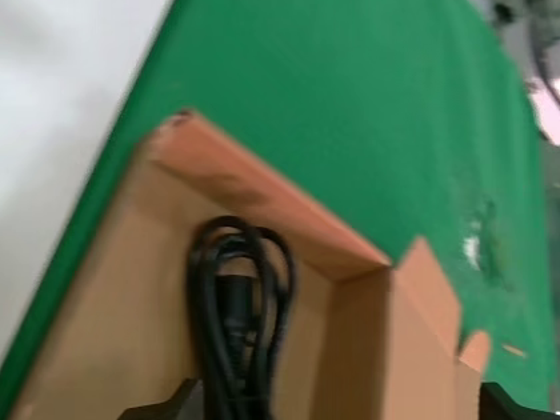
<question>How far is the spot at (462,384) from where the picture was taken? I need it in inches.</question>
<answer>18.6</answer>
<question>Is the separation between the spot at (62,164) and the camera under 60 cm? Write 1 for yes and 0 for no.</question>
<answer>1</answer>
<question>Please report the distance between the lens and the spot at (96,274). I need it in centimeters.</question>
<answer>21.5</answer>
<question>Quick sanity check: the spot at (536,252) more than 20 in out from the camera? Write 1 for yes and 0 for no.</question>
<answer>1</answer>
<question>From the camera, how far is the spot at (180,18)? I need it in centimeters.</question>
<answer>34.4</answer>
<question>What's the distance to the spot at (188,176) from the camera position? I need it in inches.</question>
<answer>12.1</answer>
